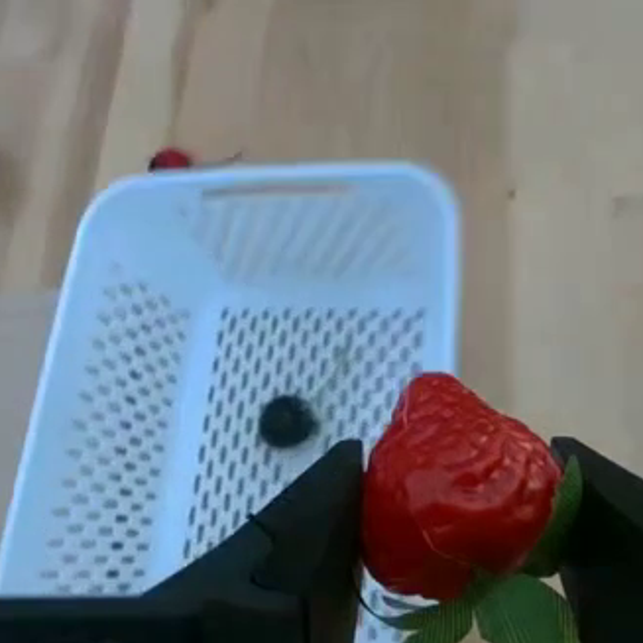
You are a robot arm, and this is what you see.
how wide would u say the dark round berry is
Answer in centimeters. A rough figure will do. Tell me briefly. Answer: Just about 3 centimetres.
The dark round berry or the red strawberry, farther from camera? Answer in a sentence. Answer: I think the dark round berry.
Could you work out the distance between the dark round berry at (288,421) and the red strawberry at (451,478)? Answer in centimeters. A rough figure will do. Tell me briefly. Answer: Close to 21 centimetres.
